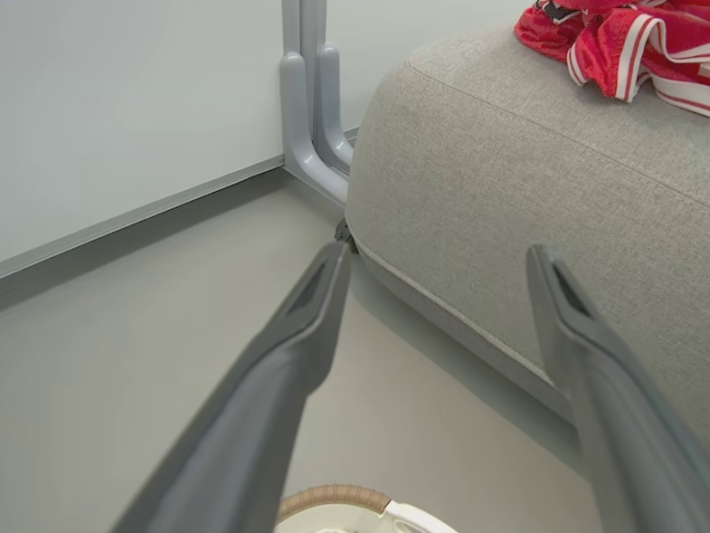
Under 1.1 m from the camera, the spot at <139, 88>? -> yes
Could you tell me how far apart the spot at <165, 126> and the spot at <352, 171> really are, in m? -> 0.243 m
Which object, the spot at <352, 171> or the spot at <157, 267>, has more distance to the camera? -> the spot at <157, 267>
